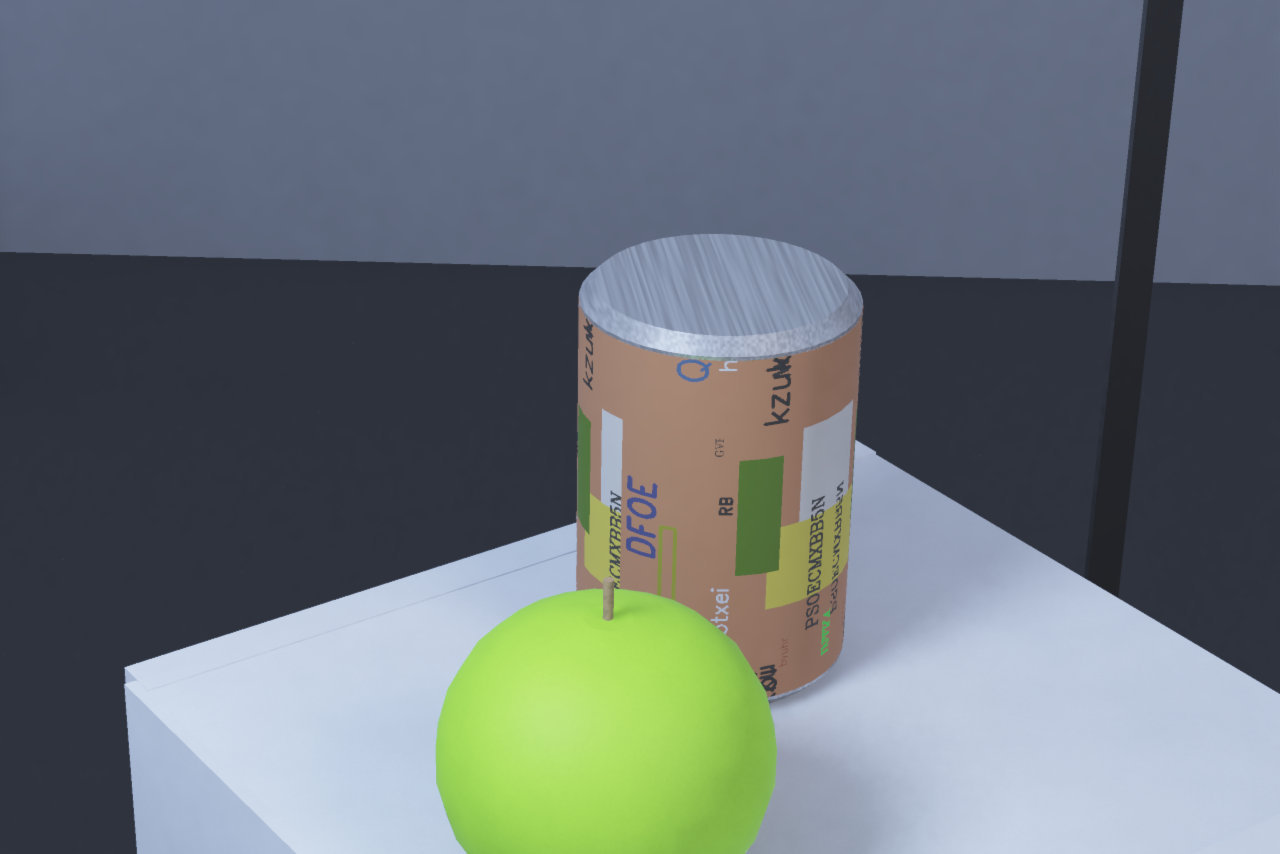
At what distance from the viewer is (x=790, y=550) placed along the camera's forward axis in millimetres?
722

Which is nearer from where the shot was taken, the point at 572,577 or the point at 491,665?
the point at 491,665

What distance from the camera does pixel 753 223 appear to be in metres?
4.040

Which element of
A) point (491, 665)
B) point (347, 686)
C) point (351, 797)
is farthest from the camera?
point (347, 686)

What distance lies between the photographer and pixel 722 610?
2.375 feet

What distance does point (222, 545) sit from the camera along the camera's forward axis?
3311 mm

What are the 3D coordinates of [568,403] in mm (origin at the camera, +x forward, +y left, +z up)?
(3671, 94, 31)

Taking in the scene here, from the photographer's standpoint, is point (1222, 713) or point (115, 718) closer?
point (1222, 713)

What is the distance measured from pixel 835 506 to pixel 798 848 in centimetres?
9.4

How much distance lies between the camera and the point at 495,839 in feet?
2.062

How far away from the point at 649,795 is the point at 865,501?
249mm

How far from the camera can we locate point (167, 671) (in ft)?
2.474

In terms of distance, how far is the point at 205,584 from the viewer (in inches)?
127.06

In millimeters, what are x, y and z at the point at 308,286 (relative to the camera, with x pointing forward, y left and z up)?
(3997, 476, 202)

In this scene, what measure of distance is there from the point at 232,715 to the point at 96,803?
7.083 feet

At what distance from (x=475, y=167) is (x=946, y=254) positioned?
0.696 m

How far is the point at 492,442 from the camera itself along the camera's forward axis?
3.566m
